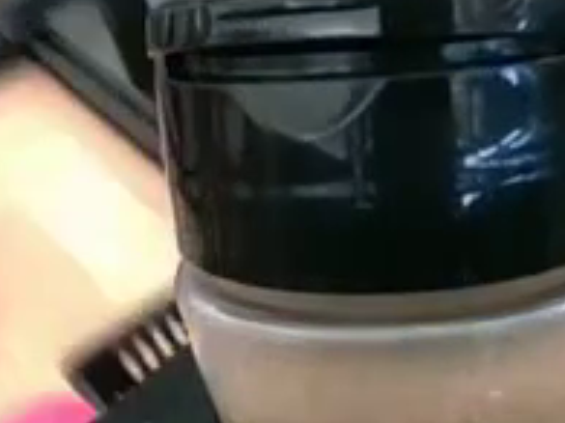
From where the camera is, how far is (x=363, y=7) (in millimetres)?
66

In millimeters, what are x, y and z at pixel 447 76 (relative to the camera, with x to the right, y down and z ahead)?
(12, -10, 66)

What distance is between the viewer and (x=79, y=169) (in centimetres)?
51.0

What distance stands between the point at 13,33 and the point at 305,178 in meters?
0.566

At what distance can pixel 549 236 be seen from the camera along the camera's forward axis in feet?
0.228

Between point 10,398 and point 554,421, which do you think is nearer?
point 554,421

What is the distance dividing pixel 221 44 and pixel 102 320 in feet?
1.187

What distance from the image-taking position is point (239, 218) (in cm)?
7.3

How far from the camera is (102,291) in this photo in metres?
0.434

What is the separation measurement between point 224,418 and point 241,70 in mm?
30

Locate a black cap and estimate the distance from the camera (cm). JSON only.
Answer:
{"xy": [398, 120], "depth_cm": 6.7}

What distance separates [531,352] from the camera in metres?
0.070

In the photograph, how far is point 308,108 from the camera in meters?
0.068

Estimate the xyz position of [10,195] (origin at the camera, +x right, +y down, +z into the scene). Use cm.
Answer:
(-14.6, -0.9, 50.8)

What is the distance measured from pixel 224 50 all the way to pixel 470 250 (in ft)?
0.077

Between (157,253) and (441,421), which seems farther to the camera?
(157,253)

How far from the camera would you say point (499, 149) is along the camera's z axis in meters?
0.067

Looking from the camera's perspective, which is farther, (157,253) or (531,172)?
(157,253)
